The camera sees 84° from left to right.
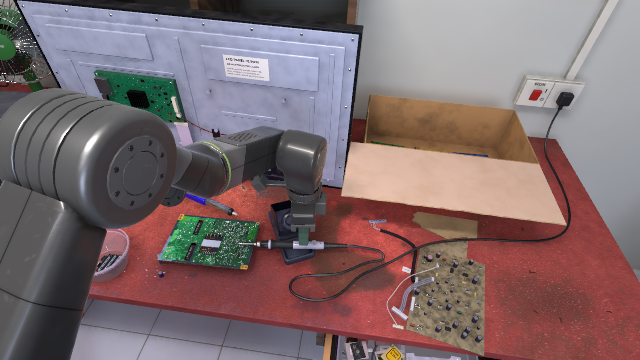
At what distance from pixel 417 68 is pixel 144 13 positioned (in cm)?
76.3

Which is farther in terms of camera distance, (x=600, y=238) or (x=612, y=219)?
(x=612, y=219)

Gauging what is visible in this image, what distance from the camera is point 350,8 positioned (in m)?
0.748

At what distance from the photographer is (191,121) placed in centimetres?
90.8

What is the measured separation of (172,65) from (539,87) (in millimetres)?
1025

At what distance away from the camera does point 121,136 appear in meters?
0.262

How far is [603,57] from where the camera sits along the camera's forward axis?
1.010 metres

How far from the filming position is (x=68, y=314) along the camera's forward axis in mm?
273

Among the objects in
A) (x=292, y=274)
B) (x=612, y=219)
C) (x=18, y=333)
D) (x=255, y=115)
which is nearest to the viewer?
(x=18, y=333)

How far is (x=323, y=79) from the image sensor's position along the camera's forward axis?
2.513ft

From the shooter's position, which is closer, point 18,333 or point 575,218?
point 18,333

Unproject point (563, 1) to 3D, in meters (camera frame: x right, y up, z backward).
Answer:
(0.639, 0.469, -0.930)

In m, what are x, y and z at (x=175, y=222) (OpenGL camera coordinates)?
(-0.362, -0.106, -0.887)

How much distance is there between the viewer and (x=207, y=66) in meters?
0.786

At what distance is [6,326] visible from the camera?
24.1cm

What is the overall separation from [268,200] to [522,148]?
701 millimetres

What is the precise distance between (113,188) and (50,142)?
5.1 centimetres

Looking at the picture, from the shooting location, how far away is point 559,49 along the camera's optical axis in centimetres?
101.2

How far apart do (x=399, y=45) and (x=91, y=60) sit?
32.26 inches

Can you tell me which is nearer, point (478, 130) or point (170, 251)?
point (170, 251)

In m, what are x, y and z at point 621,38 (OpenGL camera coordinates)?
(0.827, 0.388, -0.971)

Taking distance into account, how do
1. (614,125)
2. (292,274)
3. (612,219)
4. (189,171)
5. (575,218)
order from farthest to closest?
1. (612,219)
2. (614,125)
3. (575,218)
4. (292,274)
5. (189,171)

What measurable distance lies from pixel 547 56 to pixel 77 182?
3.926 ft
